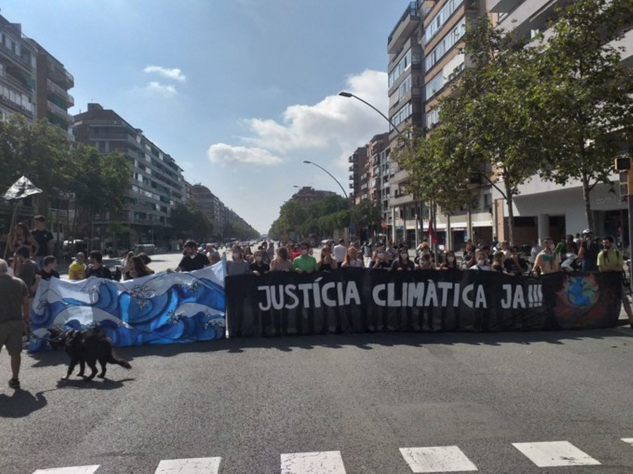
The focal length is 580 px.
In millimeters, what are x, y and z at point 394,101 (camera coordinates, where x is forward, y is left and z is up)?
(69062, -9180, 16050)

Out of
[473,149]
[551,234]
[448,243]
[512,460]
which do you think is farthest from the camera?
[448,243]

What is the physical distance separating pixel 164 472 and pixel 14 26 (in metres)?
64.0

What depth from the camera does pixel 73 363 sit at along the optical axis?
7555 mm

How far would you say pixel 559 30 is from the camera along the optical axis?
15531mm

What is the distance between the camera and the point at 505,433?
17.4 ft

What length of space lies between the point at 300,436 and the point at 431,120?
48223 mm

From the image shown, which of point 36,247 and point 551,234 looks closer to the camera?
point 36,247

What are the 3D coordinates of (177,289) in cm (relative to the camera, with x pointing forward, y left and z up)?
(1055, 252, -96)

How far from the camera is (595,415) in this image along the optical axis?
585cm

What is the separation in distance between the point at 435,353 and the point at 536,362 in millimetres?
1489

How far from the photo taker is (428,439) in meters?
5.18

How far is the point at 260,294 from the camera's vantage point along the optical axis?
11031mm

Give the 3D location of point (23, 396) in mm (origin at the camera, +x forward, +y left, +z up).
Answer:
(6906, 3459, -1885)

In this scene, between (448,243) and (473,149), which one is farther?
(448,243)

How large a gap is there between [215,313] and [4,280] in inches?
158

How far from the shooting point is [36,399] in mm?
6738

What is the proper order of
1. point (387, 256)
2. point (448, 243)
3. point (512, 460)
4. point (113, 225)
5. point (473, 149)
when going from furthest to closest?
point (113, 225) > point (448, 243) > point (473, 149) > point (387, 256) > point (512, 460)

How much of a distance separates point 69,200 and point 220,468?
63.6m

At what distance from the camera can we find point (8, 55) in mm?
53906

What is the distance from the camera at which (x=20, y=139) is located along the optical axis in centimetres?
4066

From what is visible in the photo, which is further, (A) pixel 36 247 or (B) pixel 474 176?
(B) pixel 474 176

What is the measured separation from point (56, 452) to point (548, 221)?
34586 mm
